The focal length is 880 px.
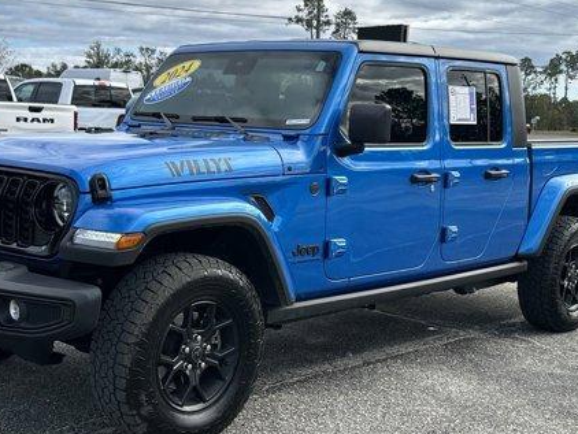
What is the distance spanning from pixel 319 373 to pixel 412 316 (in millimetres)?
1600

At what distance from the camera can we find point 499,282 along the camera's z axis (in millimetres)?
5707

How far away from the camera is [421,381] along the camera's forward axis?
15.9 feet

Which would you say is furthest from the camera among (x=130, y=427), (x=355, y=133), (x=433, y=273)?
(x=433, y=273)

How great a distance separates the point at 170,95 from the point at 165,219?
164 centimetres

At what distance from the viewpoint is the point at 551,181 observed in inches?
230

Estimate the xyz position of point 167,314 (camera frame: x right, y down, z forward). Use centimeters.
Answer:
(-50, 40, 360)

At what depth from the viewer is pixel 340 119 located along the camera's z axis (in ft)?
14.5

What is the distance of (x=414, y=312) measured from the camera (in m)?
6.47

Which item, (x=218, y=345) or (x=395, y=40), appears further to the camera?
(x=395, y=40)

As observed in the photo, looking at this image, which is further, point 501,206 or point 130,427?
point 501,206

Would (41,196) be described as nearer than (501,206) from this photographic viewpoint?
Yes

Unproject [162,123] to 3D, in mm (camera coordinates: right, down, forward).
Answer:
(-706, -519, 4867)

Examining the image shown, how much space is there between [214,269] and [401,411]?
1.28 meters

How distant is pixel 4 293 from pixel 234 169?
1147 millimetres

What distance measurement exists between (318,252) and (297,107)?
2.50ft

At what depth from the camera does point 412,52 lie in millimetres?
4942

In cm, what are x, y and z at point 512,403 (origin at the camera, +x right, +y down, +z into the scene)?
(115, 96, 454)

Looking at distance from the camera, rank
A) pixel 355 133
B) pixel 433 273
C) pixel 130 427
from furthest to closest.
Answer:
pixel 433 273, pixel 355 133, pixel 130 427

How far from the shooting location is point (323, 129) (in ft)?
14.3

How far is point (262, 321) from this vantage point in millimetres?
3986

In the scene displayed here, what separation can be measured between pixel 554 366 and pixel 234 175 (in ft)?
8.17

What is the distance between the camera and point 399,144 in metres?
4.77
